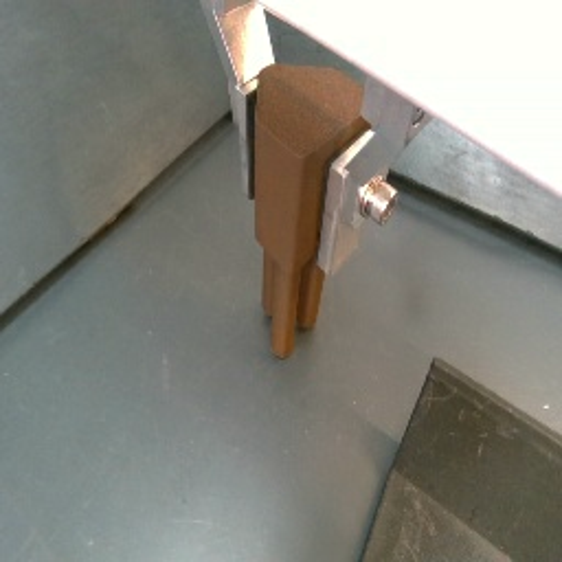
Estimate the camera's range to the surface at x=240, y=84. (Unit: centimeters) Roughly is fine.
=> Relative to the camera, the surface at x=240, y=84 sits at a depth of 13 cm.
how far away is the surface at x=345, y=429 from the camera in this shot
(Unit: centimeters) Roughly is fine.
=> The camera sees the surface at x=345, y=429 at a depth of 16 cm.
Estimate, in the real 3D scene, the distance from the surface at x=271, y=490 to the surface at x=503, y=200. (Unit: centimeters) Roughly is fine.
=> The surface at x=271, y=490 and the surface at x=503, y=200 are 20 cm apart.
